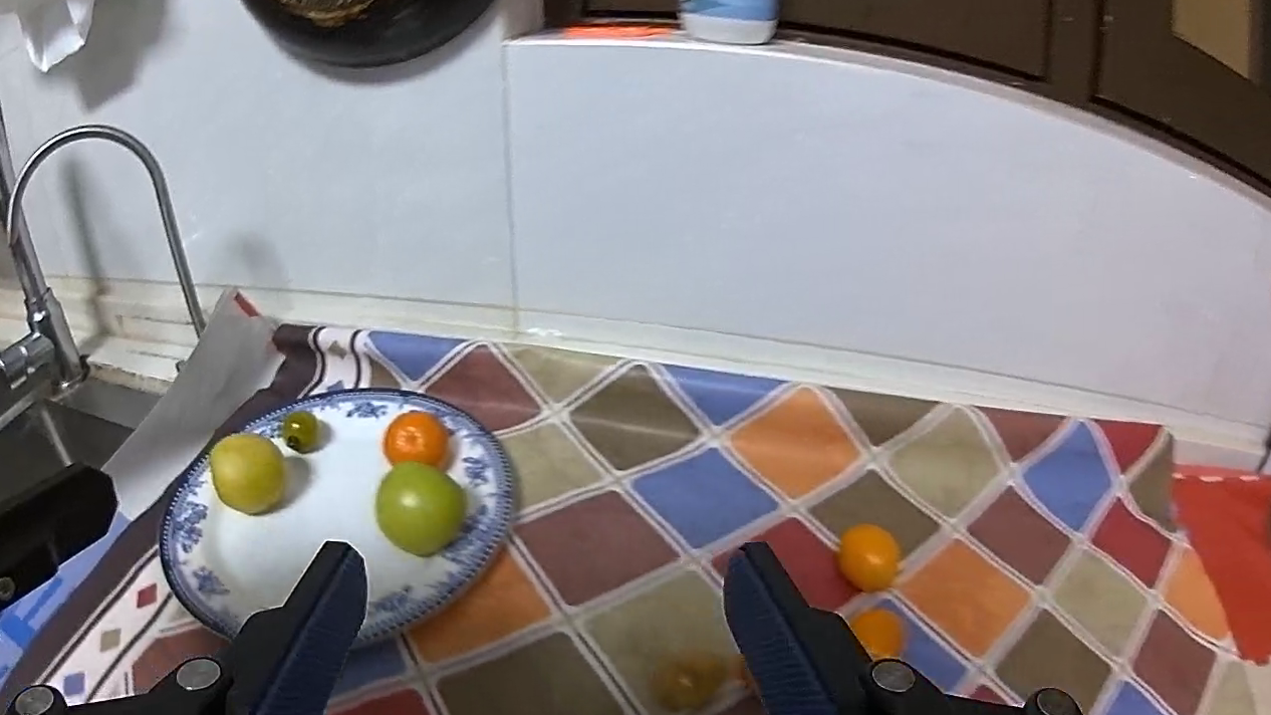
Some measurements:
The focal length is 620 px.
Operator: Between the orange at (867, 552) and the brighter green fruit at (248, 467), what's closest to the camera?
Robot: the orange
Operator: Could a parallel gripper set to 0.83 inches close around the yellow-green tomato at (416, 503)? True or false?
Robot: false
